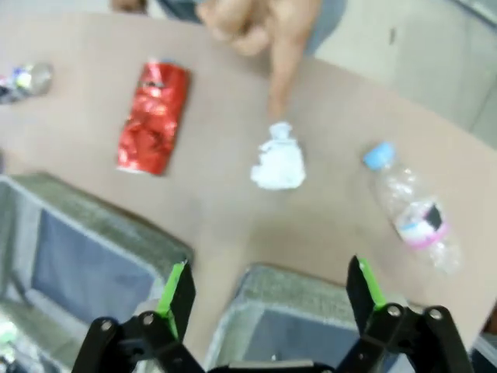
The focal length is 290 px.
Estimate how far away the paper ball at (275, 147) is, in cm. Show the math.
Actual size ≈ 6.7 cm
Endpoints: (273, 124), (279, 189)
Size in pixels = sqrt((279 - 273)^2 + (189 - 124)^2) = 65 px
Distance = focal length * actual size / size in pixels = 290 * 6.7 / 65 = 29.9 cm
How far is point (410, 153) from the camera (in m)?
0.29
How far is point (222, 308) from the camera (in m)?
0.33
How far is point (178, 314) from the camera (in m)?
0.12
